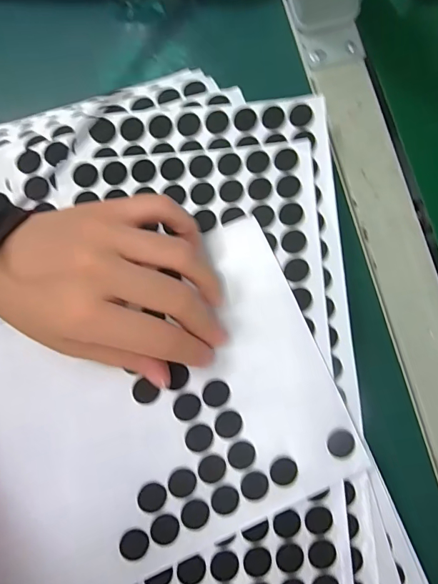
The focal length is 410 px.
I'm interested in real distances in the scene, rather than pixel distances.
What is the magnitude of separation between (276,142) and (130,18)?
14.4cm

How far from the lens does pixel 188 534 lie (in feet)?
0.748

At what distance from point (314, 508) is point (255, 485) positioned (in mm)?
35

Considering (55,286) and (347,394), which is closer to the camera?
(55,286)

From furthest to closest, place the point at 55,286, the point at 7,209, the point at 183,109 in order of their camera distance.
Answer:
the point at 183,109, the point at 7,209, the point at 55,286

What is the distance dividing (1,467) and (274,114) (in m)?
0.247

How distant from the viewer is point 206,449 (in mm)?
228

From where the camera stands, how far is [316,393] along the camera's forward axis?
225mm

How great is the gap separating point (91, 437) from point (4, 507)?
0.182 ft

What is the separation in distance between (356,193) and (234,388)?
0.470ft

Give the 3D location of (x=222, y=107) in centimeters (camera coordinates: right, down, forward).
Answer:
(0.4, -11.2, 24.0)

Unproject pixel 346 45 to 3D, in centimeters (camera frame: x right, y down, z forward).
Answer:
(8.8, -16.8, 25.7)

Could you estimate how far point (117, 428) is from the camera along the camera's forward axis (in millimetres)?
233

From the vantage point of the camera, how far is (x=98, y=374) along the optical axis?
0.239 m

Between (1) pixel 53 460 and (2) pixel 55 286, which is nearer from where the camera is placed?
(2) pixel 55 286

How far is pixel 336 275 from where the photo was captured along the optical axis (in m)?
0.235

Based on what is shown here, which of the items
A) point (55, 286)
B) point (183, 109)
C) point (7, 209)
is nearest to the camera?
point (55, 286)

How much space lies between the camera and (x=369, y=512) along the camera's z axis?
22.7 cm

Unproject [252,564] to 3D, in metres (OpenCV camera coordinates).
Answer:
(0.020, 0.140, 0.229)

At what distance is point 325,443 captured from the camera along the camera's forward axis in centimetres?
22.4

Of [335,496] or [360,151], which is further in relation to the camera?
[360,151]

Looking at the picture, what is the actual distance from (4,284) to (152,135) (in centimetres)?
11.6

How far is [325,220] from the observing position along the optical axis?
236 millimetres
